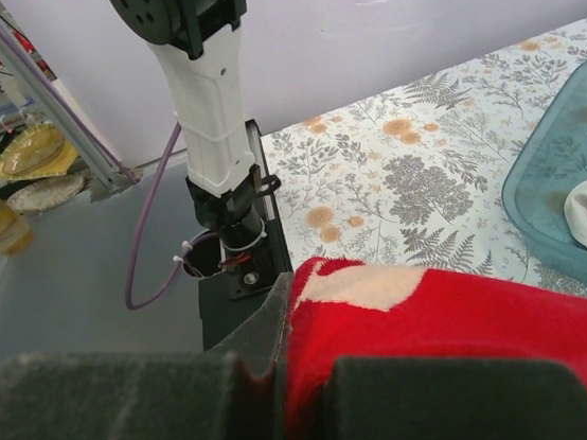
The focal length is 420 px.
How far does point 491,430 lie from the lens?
29 mm

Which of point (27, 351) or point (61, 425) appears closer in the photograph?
point (61, 425)

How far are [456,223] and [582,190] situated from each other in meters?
0.140

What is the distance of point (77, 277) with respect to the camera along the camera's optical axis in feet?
2.199

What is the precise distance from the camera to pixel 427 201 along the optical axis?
0.554 m

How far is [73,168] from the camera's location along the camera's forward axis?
873 millimetres

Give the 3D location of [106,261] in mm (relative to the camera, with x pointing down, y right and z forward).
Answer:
(67, -302, 676)

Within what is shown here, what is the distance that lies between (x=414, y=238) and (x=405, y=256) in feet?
0.100

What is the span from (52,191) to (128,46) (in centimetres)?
36.0

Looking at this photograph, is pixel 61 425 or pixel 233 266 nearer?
pixel 61 425

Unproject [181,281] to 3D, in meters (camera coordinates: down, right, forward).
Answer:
(0.087, -0.158, 0.592)

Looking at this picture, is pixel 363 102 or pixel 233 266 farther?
pixel 363 102

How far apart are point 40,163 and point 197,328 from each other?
0.598 m

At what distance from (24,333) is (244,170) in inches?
17.06

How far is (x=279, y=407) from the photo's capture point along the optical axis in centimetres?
5.1

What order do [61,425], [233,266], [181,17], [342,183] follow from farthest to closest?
[342,183] > [233,266] > [181,17] > [61,425]

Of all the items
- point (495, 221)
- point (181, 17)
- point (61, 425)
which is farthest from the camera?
point (495, 221)

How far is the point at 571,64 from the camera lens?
0.666 metres

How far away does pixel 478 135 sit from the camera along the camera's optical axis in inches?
24.22

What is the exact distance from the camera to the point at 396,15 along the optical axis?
72.3 cm

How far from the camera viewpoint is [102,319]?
590 mm

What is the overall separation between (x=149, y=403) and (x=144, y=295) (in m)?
0.604

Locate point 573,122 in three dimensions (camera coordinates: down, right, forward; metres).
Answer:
(-0.138, 0.396, 0.574)
